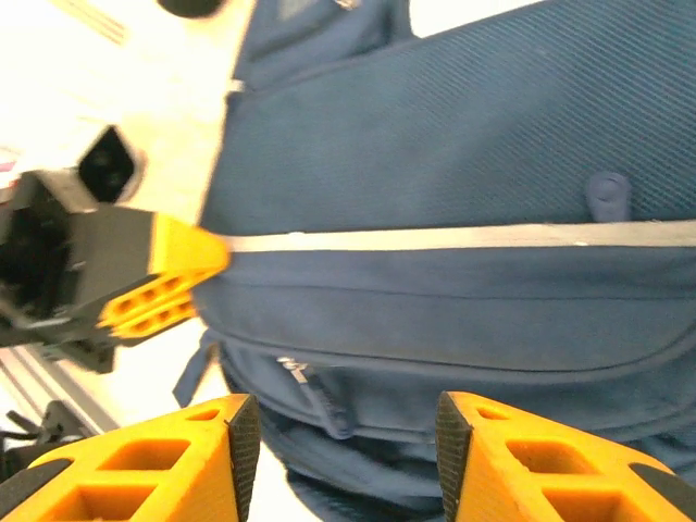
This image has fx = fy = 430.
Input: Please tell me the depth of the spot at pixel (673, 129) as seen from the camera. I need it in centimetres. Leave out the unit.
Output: 14.9
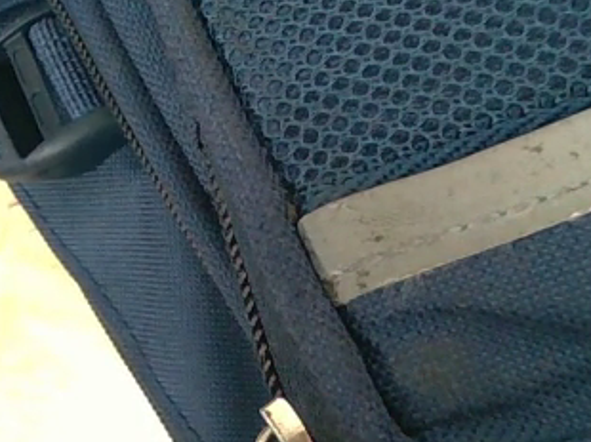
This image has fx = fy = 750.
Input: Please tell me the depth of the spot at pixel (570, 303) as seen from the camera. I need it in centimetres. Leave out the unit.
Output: 6.7
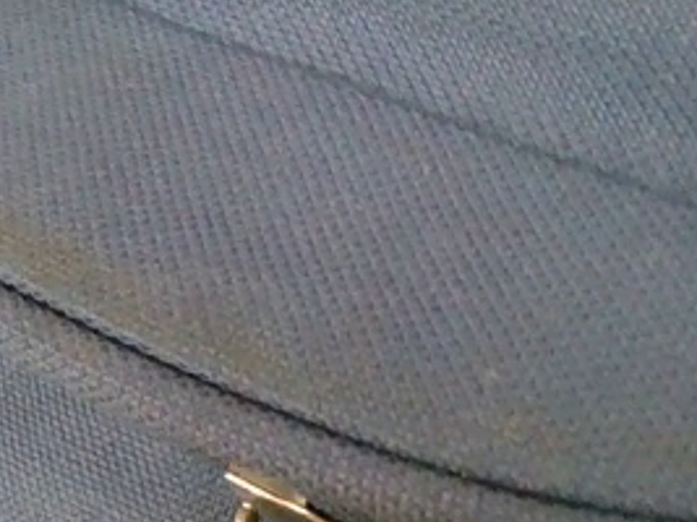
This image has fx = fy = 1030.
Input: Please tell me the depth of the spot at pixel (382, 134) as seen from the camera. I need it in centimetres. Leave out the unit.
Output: 9.9
